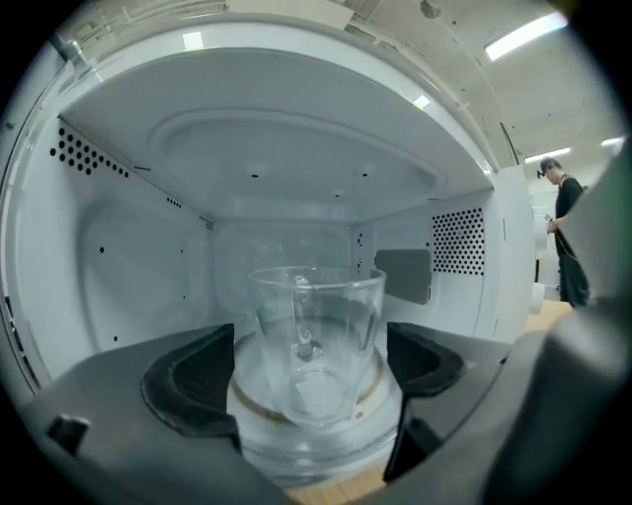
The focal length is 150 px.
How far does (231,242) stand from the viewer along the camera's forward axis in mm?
253

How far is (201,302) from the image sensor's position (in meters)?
0.200

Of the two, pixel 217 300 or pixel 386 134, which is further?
pixel 217 300

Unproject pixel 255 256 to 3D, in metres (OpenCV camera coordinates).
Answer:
(-0.114, 0.009, 0.270)

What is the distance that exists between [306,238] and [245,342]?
0.209 metres

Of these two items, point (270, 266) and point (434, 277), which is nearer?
point (434, 277)

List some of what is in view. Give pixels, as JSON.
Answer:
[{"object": "clear glass cup", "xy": [314, 334]}, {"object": "glass turntable", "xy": [296, 449]}]

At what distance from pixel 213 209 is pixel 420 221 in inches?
11.12

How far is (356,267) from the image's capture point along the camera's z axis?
307mm

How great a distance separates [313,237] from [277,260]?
0.085 metres

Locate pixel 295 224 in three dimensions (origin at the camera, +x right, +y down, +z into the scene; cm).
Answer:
(-3.9, -5.5, 28.6)

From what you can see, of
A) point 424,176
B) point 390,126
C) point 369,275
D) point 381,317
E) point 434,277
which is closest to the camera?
point 390,126

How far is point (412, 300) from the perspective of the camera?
178 millimetres

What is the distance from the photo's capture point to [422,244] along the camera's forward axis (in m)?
0.166

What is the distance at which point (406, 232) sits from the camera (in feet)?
0.622

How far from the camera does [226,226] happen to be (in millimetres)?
247

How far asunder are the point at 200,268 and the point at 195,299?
5.1 cm

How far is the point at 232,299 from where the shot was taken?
0.253 meters
